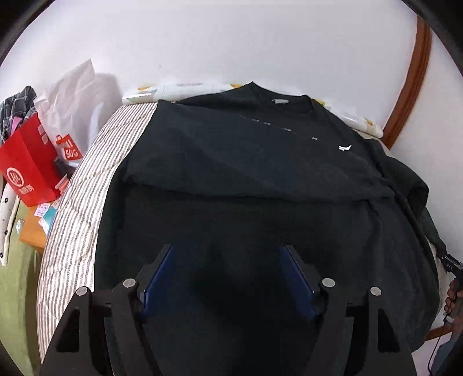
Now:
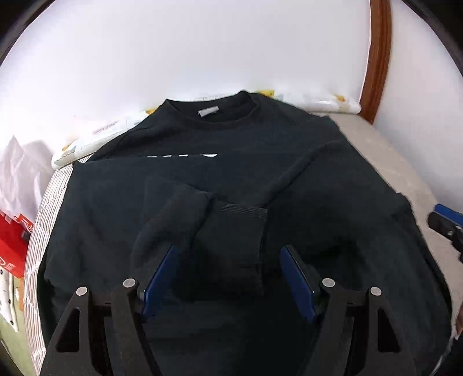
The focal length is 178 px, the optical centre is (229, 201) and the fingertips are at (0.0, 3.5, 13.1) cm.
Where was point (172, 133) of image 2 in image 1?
[252, 107]
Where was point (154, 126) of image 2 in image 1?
[241, 97]
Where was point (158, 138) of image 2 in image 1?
[242, 107]
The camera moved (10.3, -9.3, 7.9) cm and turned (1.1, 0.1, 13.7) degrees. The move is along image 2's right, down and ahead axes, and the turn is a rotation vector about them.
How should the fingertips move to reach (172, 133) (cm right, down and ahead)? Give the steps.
Match in image 1: (252, 107)
Lens distortion: too large to triangulate
Estimated depth ≈ 28.0 cm
Right of the camera ≈ -9.8 cm
Down from the camera ≈ -11.7 cm
From the fingertips = (right, down, depth) − fingertips = (-9.8, -11.7, 28.0) − (0.0, 3.5, 13.1) = (-9.8, -15.2, 14.9) cm
Is that point where the fingertips would close? no
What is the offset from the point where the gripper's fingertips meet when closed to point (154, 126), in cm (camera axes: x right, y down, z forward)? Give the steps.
Match in image 1: (241, 97)
Lens distortion: too large to triangulate
Estimated depth ≈ 27.6 cm
Right of the camera ≈ -13.3 cm
Down from the camera ≈ -13.4 cm
From the fingertips = (right, down, depth) − fingertips = (-13.3, -13.4, 27.6) − (0.0, 3.5, 13.1) = (-13.3, -16.9, 14.5) cm
Is that point where the fingertips would close? no
